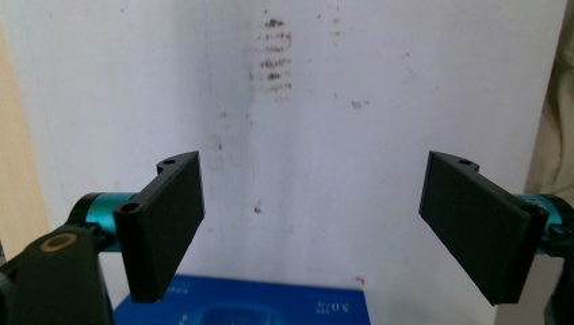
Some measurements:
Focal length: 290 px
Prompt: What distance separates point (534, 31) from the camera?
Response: About 245 mm.

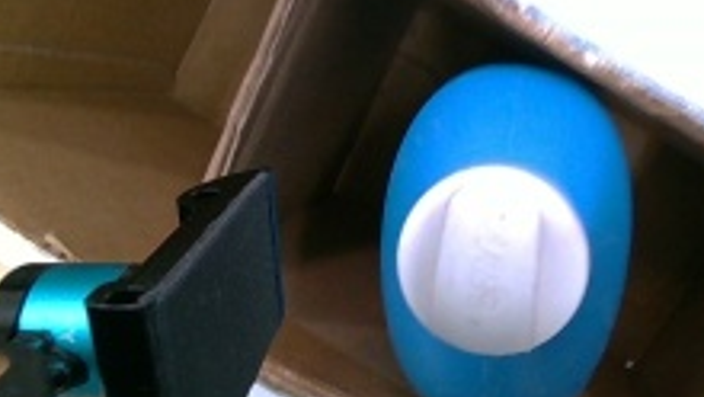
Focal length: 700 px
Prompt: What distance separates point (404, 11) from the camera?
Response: About 278 mm.

